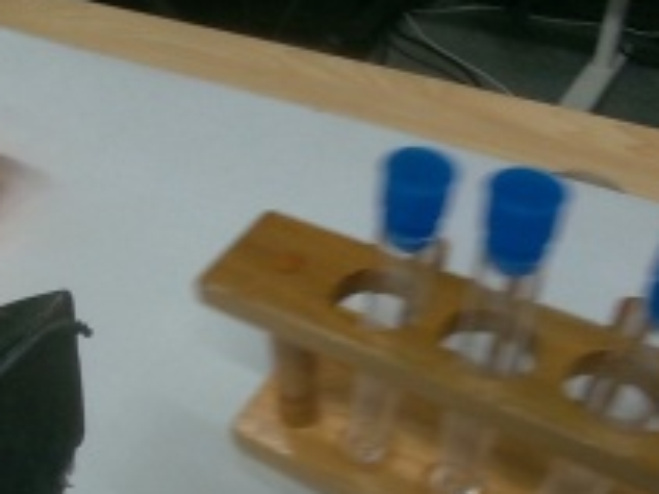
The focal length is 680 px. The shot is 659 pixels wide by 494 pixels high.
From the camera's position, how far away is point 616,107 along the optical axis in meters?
1.556

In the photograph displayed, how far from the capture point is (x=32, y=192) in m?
0.356

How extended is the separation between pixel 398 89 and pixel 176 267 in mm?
220

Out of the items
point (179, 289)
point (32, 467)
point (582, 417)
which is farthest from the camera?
point (179, 289)

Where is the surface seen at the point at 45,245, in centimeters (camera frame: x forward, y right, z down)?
(32.4, -13.8, -0.1)

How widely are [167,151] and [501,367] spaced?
271mm

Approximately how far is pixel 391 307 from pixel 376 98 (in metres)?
0.308

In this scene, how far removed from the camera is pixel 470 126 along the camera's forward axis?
0.423 metres

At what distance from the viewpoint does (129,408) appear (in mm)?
252

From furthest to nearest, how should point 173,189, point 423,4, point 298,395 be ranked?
point 423,4, point 173,189, point 298,395

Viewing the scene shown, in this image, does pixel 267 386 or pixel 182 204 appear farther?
pixel 182 204

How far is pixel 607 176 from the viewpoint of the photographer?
1.246 ft

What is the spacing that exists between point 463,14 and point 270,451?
6.292 ft

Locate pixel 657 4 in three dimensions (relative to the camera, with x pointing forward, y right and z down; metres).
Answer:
(1.916, 0.895, -0.659)

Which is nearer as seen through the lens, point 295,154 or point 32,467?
point 32,467

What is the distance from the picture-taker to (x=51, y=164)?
1.231 feet

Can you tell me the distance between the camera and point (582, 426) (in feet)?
0.469

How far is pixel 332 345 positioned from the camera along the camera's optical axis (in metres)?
0.165

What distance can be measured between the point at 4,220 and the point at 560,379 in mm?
290

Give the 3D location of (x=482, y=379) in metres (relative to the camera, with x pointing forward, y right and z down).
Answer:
(0.153, 0.034, 0.030)

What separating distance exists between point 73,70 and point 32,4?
0.598ft

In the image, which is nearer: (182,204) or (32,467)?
(32,467)

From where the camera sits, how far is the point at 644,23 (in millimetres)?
1839
